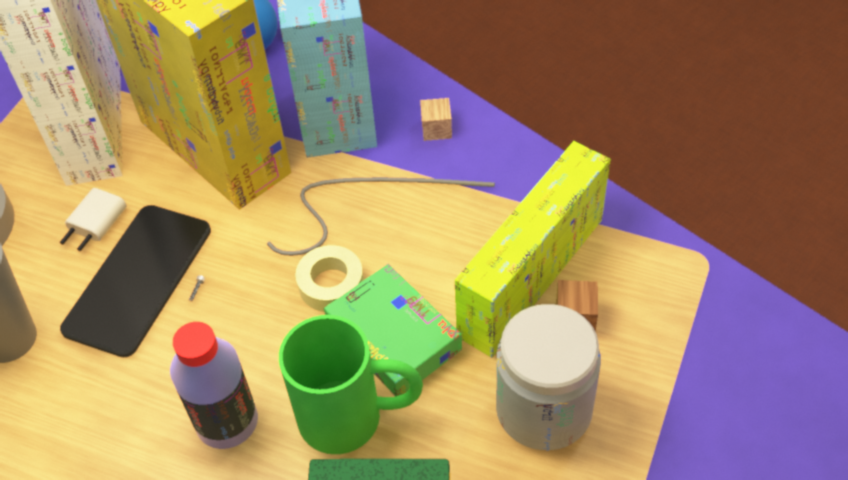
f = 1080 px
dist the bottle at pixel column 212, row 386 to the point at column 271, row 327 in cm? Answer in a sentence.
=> The straight-line distance between the bottle at pixel column 212, row 386 and the point at column 271, row 327 is 14.1 centimetres.
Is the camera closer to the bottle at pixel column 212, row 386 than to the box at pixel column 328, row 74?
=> Yes.
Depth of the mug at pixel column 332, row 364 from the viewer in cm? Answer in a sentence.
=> From the lens, the mug at pixel column 332, row 364 is about 85.0 centimetres away.
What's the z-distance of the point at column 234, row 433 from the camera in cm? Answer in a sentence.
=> The estimated depth of the point at column 234, row 433 from the camera is 83.0 centimetres.
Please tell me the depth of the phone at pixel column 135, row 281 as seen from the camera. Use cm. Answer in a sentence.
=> The camera depth at the phone at pixel column 135, row 281 is 93.5 centimetres.
